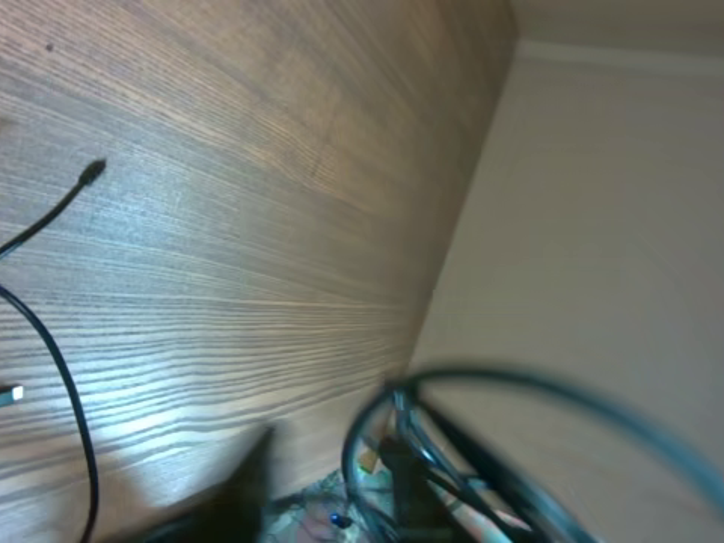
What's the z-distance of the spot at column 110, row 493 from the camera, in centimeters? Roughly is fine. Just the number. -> 38
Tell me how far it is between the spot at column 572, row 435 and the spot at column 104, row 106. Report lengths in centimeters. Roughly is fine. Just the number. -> 79
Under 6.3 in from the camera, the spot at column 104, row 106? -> no
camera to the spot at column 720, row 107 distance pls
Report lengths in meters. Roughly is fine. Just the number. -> 0.72
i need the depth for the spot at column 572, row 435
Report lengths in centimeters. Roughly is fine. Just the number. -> 79
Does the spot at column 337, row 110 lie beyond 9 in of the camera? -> yes
